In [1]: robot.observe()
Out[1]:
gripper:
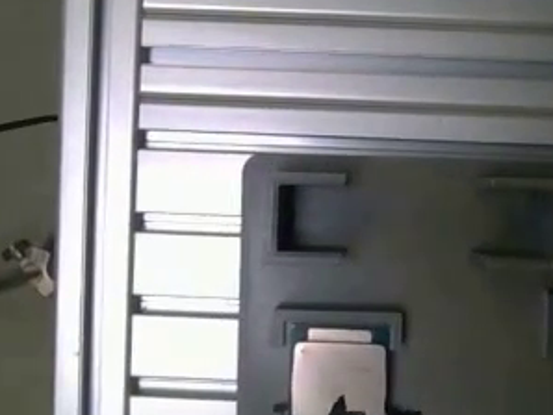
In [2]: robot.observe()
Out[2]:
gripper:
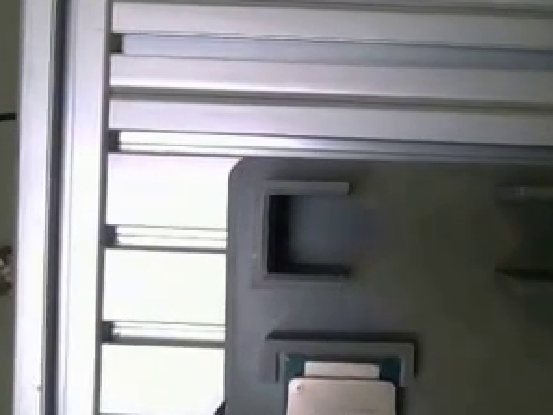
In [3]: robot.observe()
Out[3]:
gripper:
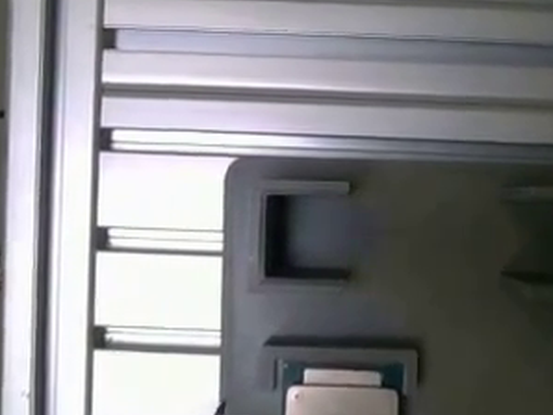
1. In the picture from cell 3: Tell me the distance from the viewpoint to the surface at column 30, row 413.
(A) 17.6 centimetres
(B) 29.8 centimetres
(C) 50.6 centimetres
B
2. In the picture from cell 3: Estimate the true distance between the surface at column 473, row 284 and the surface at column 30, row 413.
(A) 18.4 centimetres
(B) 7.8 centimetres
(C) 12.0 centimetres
A
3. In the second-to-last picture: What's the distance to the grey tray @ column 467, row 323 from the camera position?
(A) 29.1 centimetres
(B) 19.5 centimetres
A
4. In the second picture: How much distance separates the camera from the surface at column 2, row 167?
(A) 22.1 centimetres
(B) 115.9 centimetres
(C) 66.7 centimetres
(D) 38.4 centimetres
B
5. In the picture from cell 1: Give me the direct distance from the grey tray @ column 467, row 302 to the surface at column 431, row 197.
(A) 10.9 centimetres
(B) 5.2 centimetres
B
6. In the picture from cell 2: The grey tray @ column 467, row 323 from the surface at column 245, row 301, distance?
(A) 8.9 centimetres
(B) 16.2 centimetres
A
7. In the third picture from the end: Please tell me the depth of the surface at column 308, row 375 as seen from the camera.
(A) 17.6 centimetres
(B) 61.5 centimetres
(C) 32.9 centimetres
C
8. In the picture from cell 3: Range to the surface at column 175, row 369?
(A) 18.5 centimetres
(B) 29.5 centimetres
B
